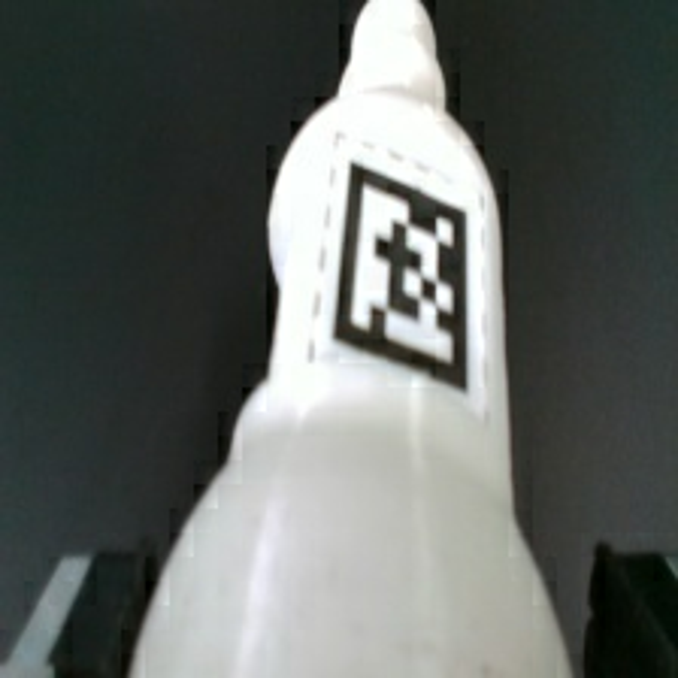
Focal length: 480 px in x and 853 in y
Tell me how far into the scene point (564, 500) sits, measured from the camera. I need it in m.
~0.107 m
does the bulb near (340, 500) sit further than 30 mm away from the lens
yes
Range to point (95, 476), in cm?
~10.7 cm
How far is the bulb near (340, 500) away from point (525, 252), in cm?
~8.7 cm
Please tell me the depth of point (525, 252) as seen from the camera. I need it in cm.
~12.3 cm
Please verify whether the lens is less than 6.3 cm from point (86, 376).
no
